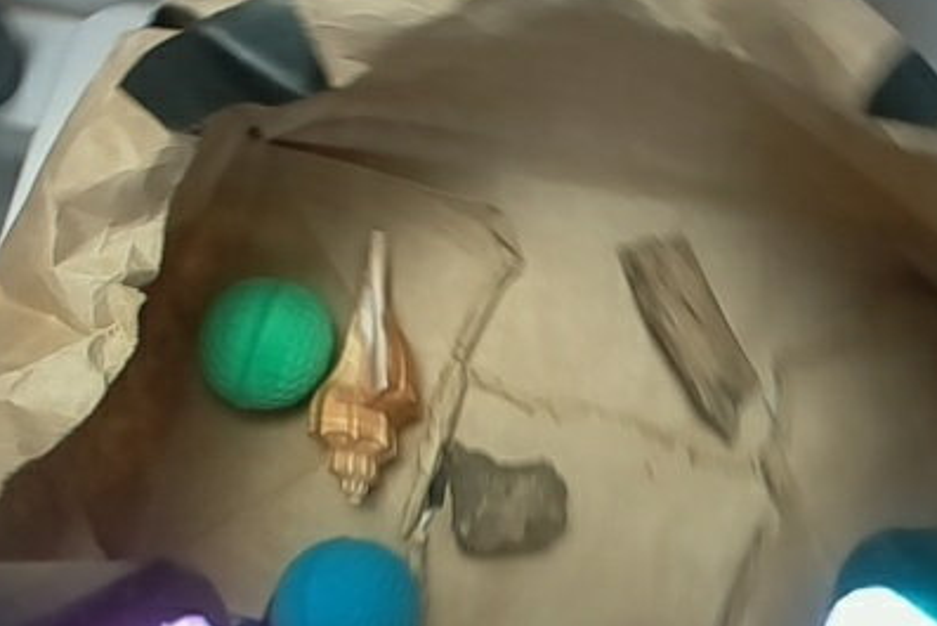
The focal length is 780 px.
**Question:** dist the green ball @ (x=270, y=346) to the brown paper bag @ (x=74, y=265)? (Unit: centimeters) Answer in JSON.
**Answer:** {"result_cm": 7.2}

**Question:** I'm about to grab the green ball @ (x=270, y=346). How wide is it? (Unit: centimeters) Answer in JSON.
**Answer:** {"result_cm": 4.0}

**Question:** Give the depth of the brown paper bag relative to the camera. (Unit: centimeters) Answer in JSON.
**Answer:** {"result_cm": 15.8}

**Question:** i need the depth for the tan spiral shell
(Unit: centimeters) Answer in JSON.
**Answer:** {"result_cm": 22.8}

